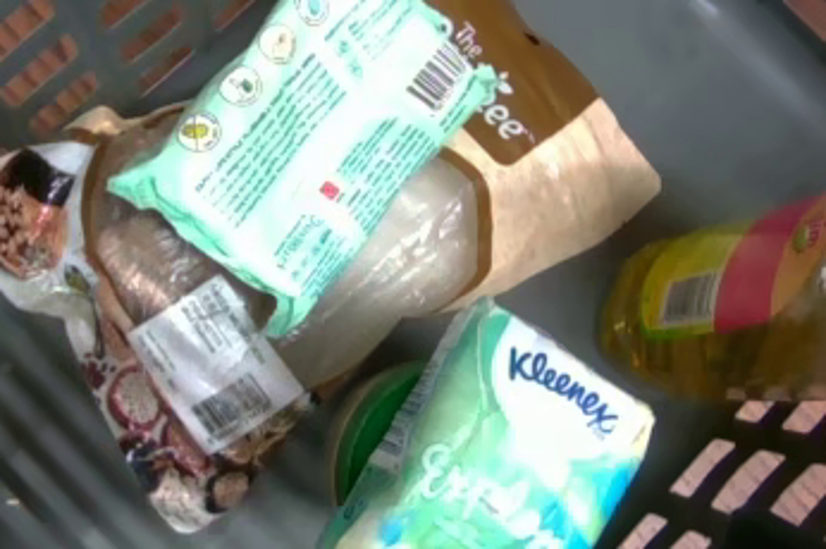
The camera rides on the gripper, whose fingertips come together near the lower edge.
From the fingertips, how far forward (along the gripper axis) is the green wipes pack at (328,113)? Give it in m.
I'd say 0.175 m.

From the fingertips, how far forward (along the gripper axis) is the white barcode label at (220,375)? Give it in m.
I'd say 0.141 m.

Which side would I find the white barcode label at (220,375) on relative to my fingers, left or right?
From what I can see, left.

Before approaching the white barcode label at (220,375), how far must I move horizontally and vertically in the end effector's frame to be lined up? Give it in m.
Move 0.034 m left and 0.071 m down.

